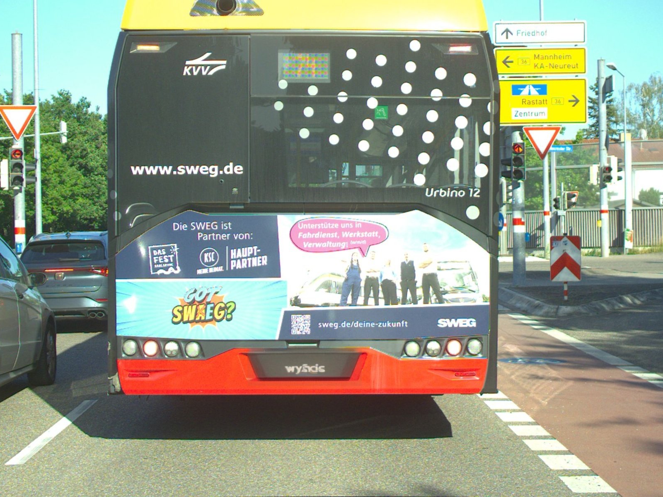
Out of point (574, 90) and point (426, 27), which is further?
point (574, 90)

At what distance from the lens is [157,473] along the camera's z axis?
346 inches

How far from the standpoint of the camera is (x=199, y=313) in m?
9.07

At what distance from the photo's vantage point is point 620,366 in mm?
15056

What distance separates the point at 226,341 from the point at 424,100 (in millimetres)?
1985

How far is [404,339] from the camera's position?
9065 mm

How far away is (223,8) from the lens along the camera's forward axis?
9132 mm

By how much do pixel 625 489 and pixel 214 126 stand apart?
3.37 m

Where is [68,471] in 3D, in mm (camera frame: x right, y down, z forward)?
(-1602, 1354, 8668)

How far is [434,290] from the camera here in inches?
359

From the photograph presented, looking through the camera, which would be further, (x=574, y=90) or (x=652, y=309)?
(x=574, y=90)

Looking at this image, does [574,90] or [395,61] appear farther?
[574,90]

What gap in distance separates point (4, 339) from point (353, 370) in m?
3.35

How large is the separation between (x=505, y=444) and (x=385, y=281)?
1.62 meters

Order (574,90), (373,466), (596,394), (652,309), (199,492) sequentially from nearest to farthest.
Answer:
1. (199,492)
2. (373,466)
3. (596,394)
4. (652,309)
5. (574,90)

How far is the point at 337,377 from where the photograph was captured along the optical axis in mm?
9207

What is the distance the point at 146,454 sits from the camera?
9.28m

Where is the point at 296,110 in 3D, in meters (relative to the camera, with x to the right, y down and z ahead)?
(-0.22, -0.88, 9.06)

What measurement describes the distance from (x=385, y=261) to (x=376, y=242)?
14cm

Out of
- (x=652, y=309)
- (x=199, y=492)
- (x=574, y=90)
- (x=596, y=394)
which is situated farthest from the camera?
(x=574, y=90)

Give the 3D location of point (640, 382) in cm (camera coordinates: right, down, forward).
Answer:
(298, 129, 1370)

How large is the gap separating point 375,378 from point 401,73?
194 centimetres

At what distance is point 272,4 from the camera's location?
29.9 feet
